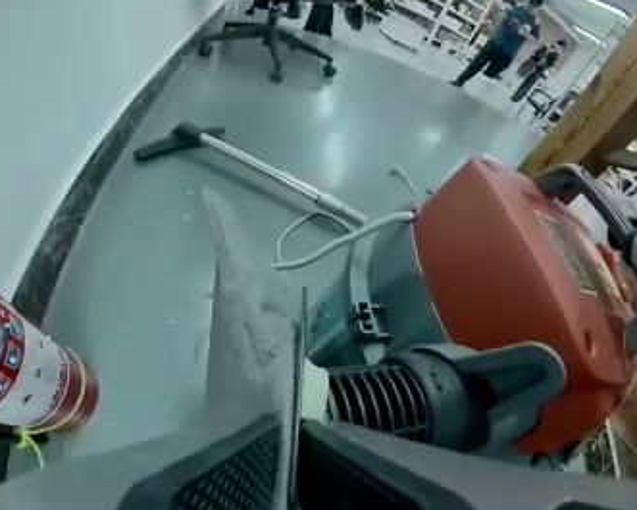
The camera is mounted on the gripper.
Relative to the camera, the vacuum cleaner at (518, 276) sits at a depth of 134 mm.
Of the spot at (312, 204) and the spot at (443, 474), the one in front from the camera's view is the spot at (443, 474).
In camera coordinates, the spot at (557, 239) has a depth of 167 mm.
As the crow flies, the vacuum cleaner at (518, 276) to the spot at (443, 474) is 116 mm.
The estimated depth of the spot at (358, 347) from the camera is 205 mm.
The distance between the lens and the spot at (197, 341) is 454 mm.
